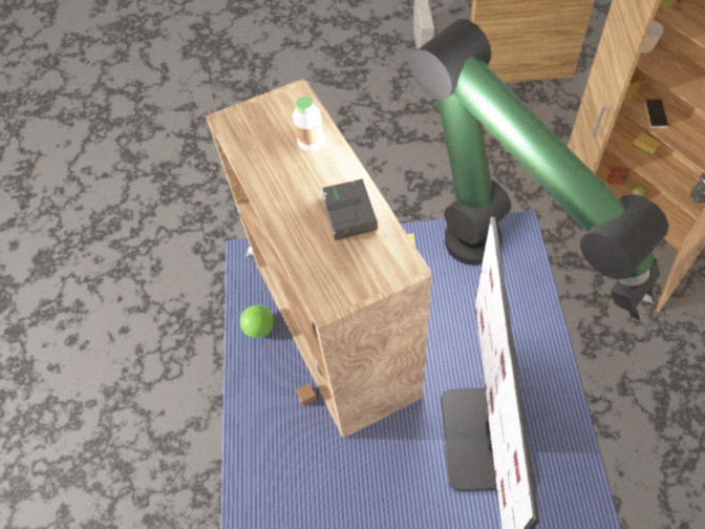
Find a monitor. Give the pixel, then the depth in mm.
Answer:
(503, 409), 1183 mm

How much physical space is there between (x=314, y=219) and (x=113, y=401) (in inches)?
68.47

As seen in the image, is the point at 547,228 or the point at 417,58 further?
the point at 547,228

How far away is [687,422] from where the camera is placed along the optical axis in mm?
2396

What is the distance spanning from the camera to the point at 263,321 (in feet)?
5.212

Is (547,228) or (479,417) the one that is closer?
(479,417)

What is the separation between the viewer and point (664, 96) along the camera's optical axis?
2.601 metres

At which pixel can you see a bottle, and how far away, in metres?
(307, 124), 1.171 metres

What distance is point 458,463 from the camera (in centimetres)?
144.5

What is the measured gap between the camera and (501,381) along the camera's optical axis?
1.182 metres

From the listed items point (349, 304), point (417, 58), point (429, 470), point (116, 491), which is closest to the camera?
point (349, 304)

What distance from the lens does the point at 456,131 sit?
141.4 cm

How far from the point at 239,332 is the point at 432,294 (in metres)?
0.469

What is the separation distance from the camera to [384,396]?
1.411 metres

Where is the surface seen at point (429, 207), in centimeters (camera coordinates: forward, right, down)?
(294.7, 33.0, -24.4)

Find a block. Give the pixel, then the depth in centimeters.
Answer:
(305, 394), 152.8 centimeters

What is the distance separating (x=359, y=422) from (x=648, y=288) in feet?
2.129

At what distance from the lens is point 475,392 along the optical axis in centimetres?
152.4

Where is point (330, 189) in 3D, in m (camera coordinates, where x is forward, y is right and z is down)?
(1.144, -0.035, -0.124)

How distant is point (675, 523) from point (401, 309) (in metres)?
1.665

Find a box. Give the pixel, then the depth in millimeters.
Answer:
(349, 209), 1121 millimeters
